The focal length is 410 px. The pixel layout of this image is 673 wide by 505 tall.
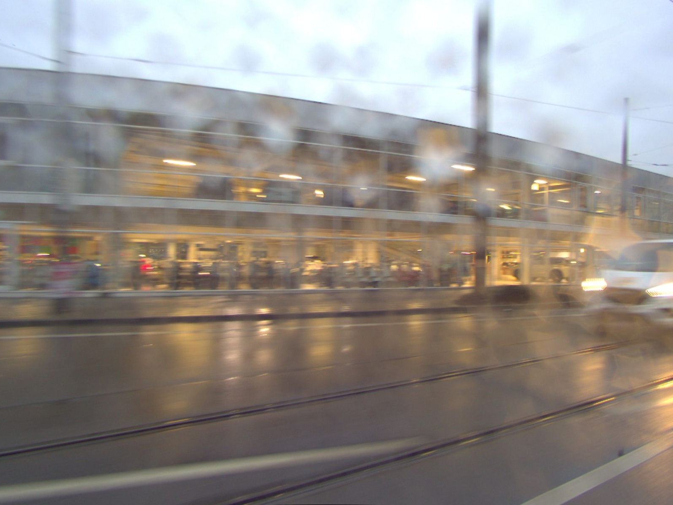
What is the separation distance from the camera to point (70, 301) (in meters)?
11.4

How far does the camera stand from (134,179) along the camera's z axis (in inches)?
1083

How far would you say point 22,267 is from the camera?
45.9ft

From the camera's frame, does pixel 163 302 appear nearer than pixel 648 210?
Yes

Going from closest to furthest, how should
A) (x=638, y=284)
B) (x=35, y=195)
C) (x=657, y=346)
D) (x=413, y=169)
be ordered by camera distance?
(x=657, y=346)
(x=638, y=284)
(x=35, y=195)
(x=413, y=169)

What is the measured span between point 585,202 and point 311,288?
17.4 meters

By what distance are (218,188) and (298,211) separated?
3.16 m

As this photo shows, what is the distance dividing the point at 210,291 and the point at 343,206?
5918mm

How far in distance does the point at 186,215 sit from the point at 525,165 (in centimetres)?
1748

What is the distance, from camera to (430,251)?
19575 millimetres

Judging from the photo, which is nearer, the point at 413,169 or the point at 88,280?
the point at 88,280

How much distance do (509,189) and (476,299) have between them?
65.3ft

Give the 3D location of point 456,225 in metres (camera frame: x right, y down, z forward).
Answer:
(5.48, -1.20, 19.18)

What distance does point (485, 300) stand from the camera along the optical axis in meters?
13.3

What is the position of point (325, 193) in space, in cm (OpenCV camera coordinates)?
(-47, -242, 1770)

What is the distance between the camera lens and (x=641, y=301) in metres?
8.84

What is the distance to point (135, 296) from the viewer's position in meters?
13.2

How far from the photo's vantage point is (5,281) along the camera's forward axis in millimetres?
13131

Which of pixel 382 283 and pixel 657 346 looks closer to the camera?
pixel 657 346

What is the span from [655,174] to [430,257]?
20.1 meters

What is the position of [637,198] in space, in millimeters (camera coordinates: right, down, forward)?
(19502, -3370, 27374)

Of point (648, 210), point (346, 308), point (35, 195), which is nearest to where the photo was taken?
point (346, 308)

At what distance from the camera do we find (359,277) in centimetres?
1797
